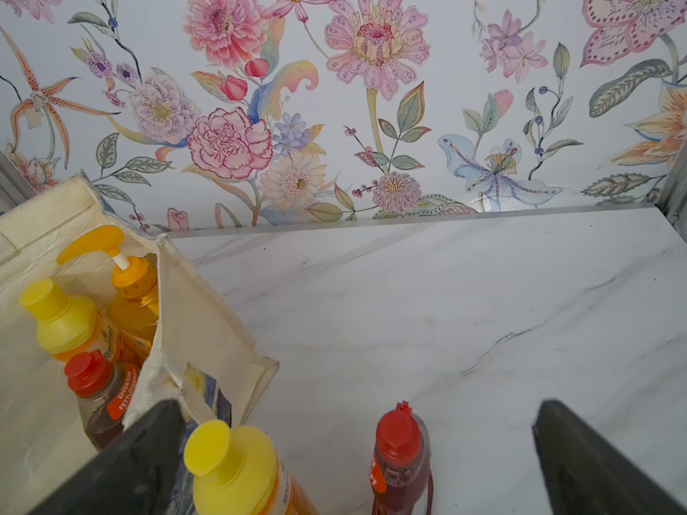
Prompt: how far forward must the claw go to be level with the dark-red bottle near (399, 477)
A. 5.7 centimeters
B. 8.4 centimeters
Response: B

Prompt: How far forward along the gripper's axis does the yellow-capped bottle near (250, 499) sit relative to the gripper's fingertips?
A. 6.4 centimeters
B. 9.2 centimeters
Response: A

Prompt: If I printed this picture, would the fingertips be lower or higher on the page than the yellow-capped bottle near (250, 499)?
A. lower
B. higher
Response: B

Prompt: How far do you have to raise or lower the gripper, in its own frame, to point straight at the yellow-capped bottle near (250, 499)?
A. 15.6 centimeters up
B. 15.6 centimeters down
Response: B

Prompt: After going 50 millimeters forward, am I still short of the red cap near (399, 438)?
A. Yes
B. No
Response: A

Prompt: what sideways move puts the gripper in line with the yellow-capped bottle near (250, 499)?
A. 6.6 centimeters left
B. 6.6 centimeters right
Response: A

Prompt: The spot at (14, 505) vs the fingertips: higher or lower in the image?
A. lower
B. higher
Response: A

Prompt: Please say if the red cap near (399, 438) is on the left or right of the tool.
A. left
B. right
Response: B

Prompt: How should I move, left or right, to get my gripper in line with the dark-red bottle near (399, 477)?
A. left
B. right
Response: B

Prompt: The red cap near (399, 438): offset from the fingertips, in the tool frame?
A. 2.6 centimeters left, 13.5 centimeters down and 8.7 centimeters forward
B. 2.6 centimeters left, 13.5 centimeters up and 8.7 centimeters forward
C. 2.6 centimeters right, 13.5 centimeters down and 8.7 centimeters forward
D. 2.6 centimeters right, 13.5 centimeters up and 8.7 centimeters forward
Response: C

